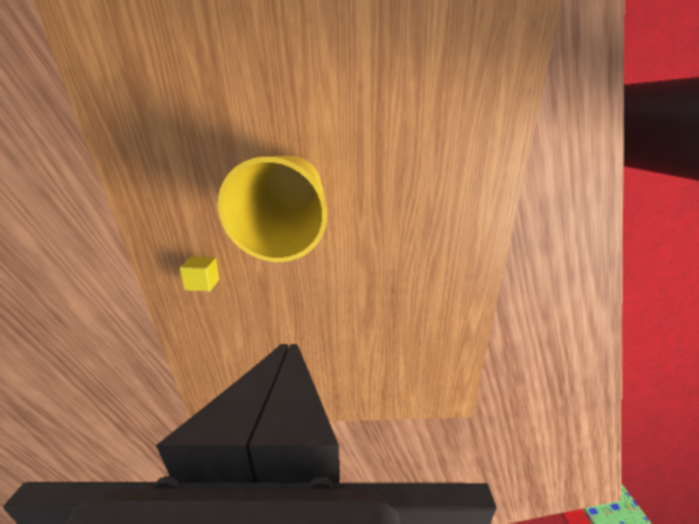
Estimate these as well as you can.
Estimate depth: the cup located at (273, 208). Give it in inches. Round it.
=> 11
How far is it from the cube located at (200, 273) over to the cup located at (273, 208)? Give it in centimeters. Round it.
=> 10
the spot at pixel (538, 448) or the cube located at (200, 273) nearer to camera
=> cube located at (200, 273)
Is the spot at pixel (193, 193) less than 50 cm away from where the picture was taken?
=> Yes
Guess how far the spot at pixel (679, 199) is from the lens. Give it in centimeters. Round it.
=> 115
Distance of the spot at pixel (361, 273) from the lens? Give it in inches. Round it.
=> 13
